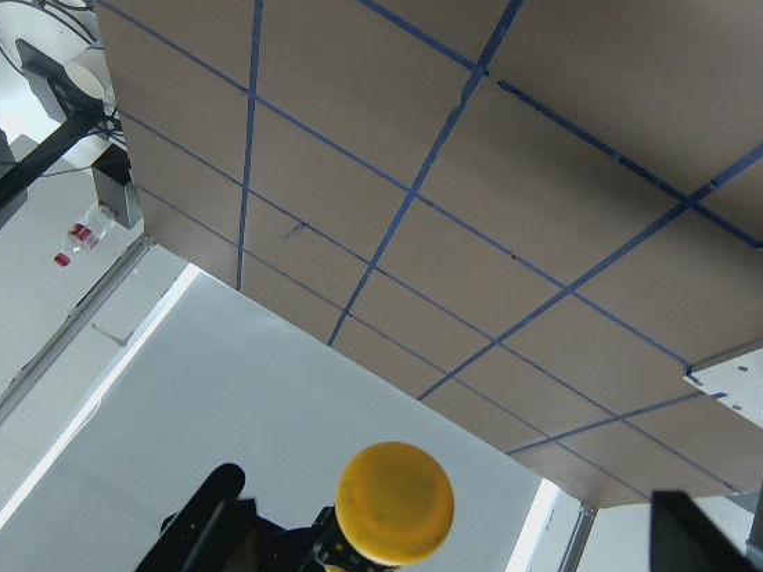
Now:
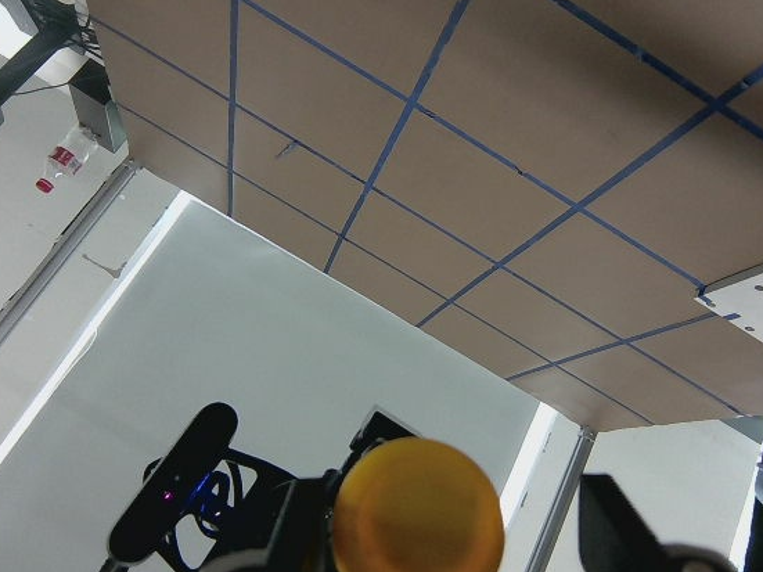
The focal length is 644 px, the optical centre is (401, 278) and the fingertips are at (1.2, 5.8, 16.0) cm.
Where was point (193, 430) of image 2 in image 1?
[205, 487]
